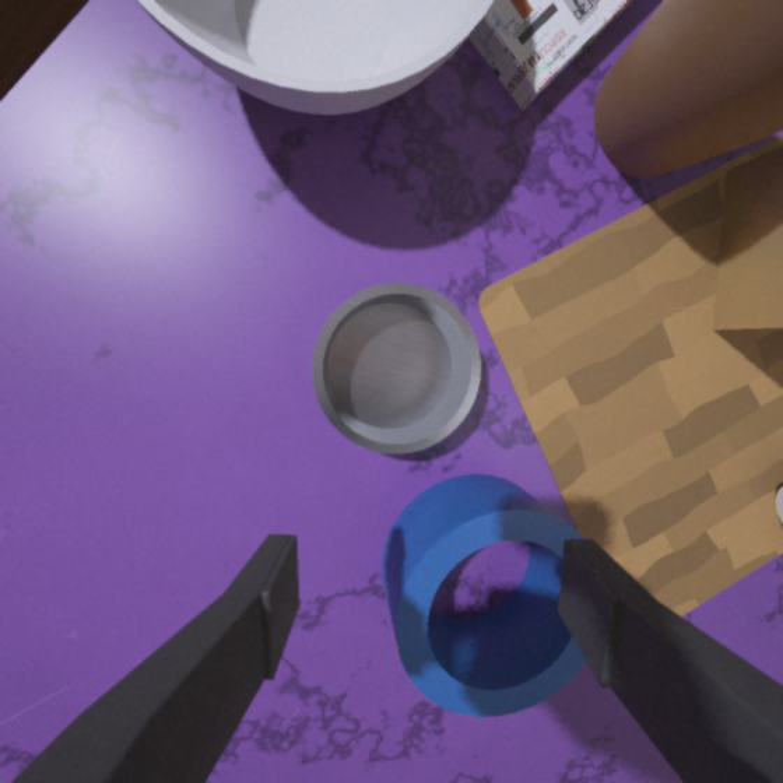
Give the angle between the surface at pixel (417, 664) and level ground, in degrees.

0

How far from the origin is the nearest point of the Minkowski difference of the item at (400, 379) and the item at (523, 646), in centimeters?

3.1

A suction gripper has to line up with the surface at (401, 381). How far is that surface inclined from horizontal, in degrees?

0

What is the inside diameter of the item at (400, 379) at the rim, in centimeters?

7.0

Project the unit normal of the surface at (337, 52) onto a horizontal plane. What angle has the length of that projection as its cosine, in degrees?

90

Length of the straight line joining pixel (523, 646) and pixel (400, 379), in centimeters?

15.6

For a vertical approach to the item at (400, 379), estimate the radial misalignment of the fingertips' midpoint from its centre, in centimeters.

5.6

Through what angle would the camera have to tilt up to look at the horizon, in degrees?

78

